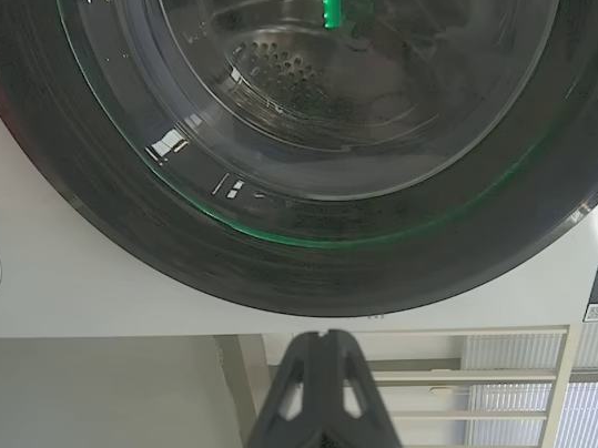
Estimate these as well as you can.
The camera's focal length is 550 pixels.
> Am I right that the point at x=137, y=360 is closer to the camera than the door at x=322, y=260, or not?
no
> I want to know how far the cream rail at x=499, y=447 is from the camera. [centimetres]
About 173.8cm from the camera.
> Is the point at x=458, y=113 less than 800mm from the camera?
yes
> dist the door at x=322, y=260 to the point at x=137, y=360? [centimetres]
They're about 77.1cm apart.
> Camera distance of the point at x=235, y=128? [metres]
0.436m from the camera.
